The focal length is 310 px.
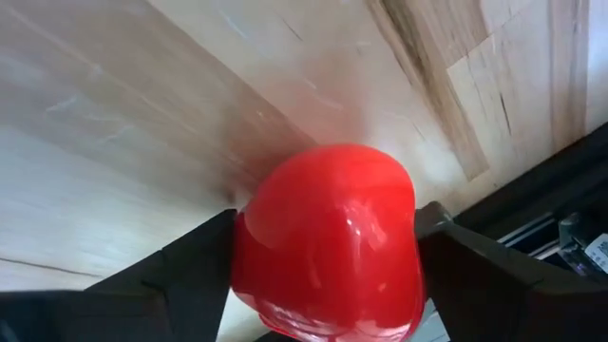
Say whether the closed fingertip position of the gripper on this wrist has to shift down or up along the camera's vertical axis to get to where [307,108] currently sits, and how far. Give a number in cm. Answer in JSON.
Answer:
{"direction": "up", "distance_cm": 3.6}

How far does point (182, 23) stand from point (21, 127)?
0.046 m

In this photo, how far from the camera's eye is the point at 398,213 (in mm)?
85

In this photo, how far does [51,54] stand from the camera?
63 mm

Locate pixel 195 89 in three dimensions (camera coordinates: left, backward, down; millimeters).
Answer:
(27, -77, -20)

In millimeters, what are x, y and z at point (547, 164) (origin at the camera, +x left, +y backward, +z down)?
(-120, -150, -3)

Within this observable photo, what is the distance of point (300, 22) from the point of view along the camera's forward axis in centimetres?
7.3

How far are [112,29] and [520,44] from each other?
0.112 meters

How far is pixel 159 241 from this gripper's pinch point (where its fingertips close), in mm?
64

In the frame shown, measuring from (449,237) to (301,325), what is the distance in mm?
46

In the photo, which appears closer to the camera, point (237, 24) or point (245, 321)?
point (237, 24)

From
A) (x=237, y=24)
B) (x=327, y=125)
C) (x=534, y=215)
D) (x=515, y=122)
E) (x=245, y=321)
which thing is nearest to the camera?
(x=237, y=24)

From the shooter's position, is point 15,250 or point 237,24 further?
point 15,250

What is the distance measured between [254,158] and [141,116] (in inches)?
1.34

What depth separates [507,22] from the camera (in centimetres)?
8.9

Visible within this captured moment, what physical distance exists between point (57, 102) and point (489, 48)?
0.385 ft

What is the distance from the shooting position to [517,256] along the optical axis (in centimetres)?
7.2

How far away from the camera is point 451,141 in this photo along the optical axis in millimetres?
120

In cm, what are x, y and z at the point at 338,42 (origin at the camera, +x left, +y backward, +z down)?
(-0.9, -7.9, -3.3)

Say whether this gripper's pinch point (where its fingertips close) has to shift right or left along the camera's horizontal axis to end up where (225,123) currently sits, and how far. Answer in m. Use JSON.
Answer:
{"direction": "left", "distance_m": 0.032}

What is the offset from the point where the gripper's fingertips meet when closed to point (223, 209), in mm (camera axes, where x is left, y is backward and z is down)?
(39, -1, -5)

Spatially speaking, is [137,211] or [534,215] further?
[534,215]

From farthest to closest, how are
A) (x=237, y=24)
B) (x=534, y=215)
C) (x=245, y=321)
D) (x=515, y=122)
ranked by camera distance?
(x=245, y=321)
(x=534, y=215)
(x=515, y=122)
(x=237, y=24)

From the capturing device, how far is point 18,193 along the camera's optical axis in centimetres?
8.3

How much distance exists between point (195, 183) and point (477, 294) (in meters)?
0.084

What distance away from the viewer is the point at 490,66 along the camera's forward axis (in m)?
0.098

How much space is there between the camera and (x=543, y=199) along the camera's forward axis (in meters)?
0.147
